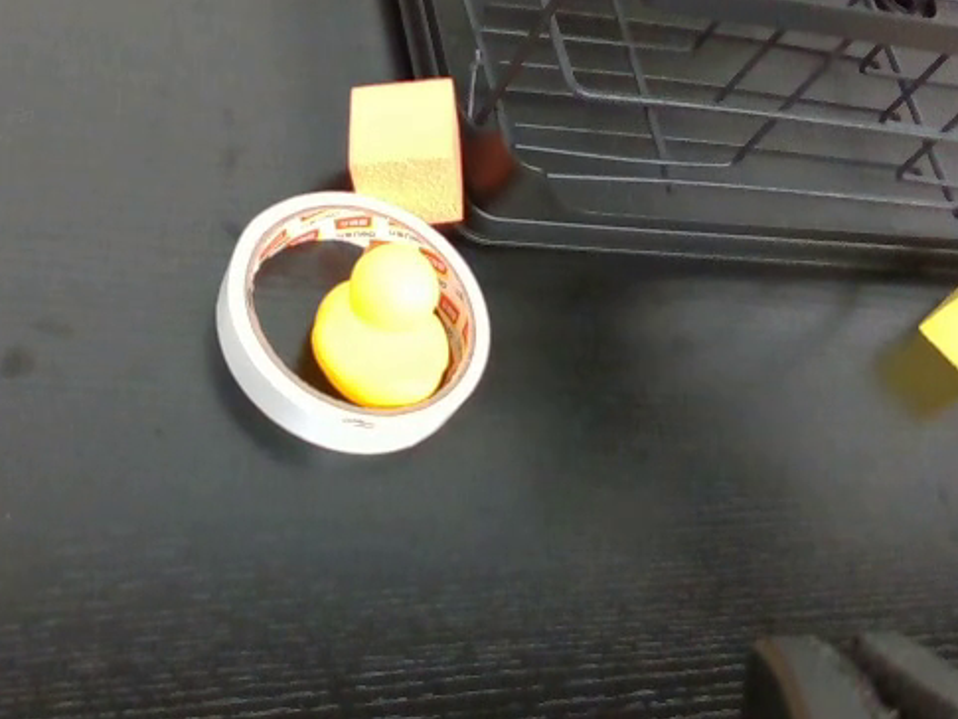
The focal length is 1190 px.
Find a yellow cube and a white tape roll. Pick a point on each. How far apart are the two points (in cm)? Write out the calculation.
Yellow cube: at (405, 121), depth ≈ 43.4 cm
White tape roll: at (344, 218), depth ≈ 43.8 cm
Gap in the image plane ≈ 4.1 cm
Depth gap = 43.8 - 43.4 = 0.4 cm
Distance = √(gap in the image plane² + depth gap²) = √(4.1² + 0.4²) = 4.1 cm
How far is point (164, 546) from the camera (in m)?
0.362
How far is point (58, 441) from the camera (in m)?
0.367
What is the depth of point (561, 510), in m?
0.417
